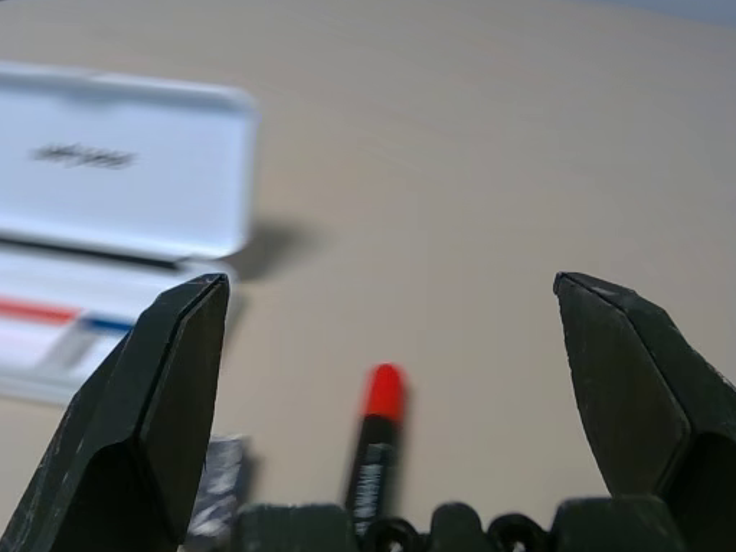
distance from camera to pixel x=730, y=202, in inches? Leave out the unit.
16.0
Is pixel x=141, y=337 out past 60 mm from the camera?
Yep
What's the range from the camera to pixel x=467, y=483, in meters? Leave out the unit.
0.218
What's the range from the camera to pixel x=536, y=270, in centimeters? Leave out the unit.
32.8
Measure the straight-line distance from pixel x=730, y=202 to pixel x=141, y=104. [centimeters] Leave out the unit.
39.7
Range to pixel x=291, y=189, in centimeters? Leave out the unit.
38.8
